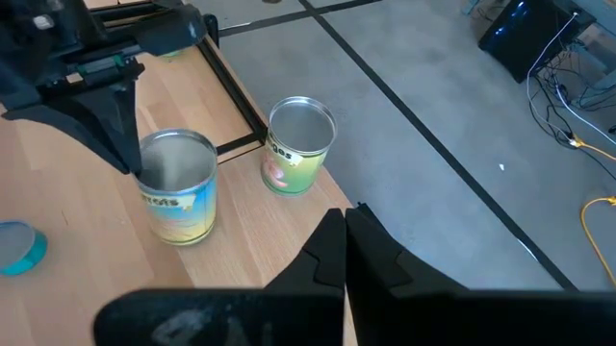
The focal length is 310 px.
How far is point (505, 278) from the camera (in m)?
1.483
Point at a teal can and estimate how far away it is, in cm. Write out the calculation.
Pixel: (22, 239)
Edges: (23, 222), (23, 272)
Apparent span = 272 − 222 = 50 px
Actual span ≈ 6.3 cm
Depth = focal length × actual span / apparent span = 310 × 6.3 / 50 = 39.1 cm
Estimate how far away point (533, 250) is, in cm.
159.9
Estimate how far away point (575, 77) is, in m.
2.340
